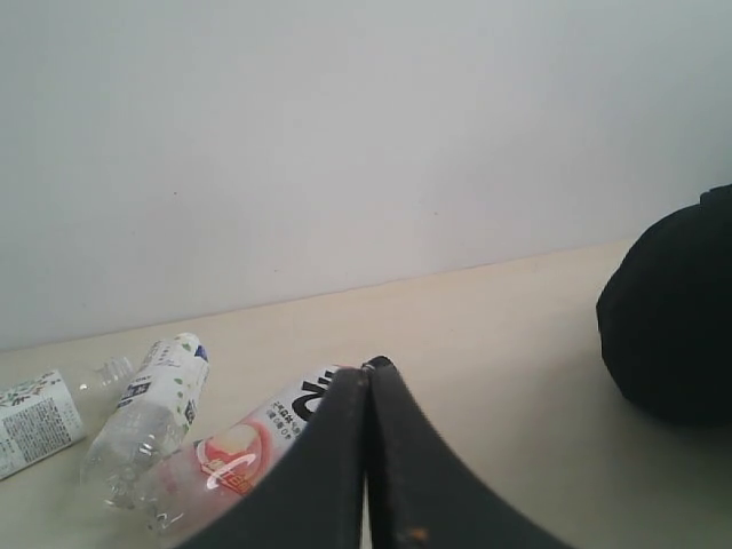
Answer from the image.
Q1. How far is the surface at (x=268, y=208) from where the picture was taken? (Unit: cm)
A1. ~64.1 cm.

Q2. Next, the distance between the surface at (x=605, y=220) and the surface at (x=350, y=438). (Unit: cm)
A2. ~67.6 cm.

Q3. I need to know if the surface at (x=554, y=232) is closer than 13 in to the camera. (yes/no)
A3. No.

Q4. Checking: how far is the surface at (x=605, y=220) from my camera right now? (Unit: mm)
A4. ~692 mm.

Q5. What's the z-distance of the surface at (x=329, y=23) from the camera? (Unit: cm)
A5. ~56.5 cm.

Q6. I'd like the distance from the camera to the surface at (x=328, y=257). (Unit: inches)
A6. ~26.6 in.

